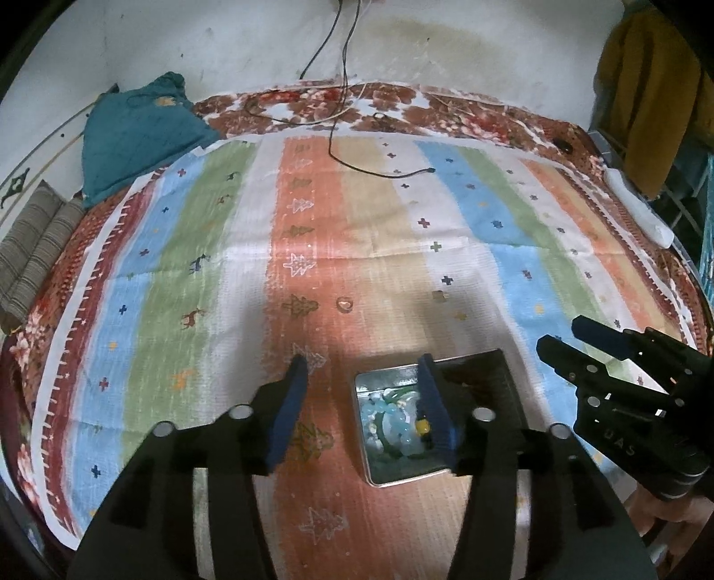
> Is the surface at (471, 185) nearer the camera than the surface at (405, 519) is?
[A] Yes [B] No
[B]
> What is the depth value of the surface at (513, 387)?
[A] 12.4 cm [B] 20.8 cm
[B]
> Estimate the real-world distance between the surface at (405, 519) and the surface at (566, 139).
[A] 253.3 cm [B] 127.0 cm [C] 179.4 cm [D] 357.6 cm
[B]
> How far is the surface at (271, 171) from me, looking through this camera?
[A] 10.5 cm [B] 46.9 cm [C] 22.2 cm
[B]
